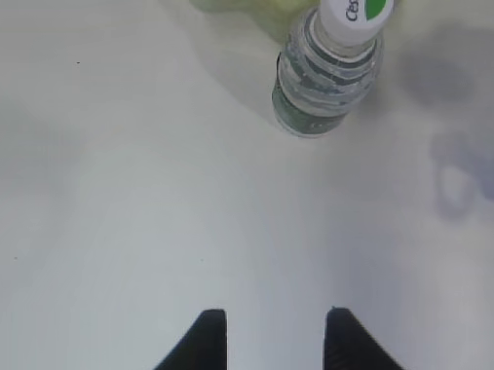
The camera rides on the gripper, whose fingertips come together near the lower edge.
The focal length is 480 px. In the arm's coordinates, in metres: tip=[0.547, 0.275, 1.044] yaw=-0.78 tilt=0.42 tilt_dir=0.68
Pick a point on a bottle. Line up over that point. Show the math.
Bottle: at (330, 68)
Going straight down, the gripper lands at: (255, 277)
Error right in the image ≈ 0.037 m
Error up in the image ≈ 0.123 m
Image right, in the arm's axes = (cos(yaw), sin(yaw)) = (cos(-0.78), sin(-0.78)) = (0.711, -0.703)
Image up, in the arm's axes = (-sin(yaw), cos(yaw)) = (0.703, 0.711)
Move = error right × image right + error up × image up = 0.037 × (0.711, -0.703) + 0.123 × (0.703, 0.711) = (0.113, 0.061) m
Goal = tip + move = (0.547, 0.275) + (0.113, 0.061) = (0.660, 0.336) m
Distance to move = √(0.113² + 0.061²) = 0.128 m
Lined up already (within 0.02 m)? 0.128 ≥ 0.02, so no
